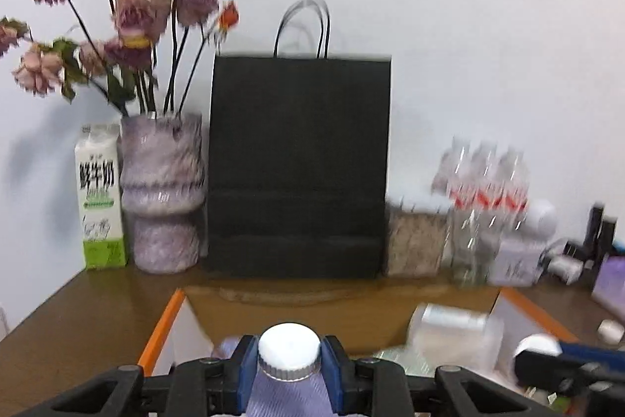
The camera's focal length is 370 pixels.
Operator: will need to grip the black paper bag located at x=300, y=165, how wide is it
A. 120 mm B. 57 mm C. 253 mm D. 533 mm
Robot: C
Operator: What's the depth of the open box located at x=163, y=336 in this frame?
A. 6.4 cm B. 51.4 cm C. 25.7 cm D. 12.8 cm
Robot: C
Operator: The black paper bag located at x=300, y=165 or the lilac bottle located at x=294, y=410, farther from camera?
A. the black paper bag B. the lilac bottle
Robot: A
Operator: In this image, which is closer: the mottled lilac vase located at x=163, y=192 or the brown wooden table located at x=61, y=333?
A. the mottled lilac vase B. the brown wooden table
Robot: B
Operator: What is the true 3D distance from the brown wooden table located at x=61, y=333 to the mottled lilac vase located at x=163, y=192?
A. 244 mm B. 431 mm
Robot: A
